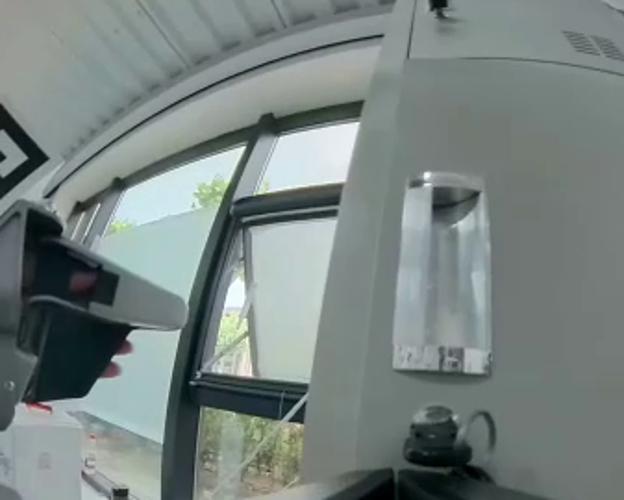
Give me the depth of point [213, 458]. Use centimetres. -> 103.4 cm
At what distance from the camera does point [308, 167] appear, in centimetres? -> 156.2 cm
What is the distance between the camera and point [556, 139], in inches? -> 5.4 in
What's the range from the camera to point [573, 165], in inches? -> 5.0 in
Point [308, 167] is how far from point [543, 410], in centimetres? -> 157.0 cm
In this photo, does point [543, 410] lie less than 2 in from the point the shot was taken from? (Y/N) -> N
